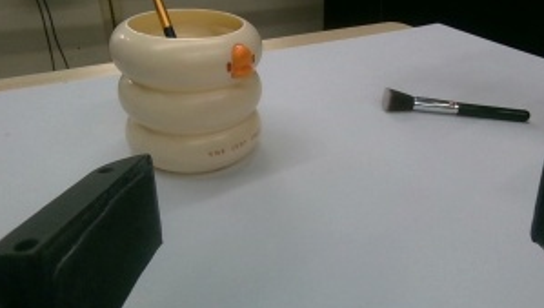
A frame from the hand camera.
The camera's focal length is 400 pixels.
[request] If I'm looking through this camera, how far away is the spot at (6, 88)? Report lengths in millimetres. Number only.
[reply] 463
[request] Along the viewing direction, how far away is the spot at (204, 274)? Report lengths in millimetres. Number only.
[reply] 221
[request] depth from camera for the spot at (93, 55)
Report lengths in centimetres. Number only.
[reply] 146.2
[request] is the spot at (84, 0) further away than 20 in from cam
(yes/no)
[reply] Yes.
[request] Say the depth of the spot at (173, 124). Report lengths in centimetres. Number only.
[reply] 26.9
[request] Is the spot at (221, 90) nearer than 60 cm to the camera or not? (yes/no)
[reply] Yes.
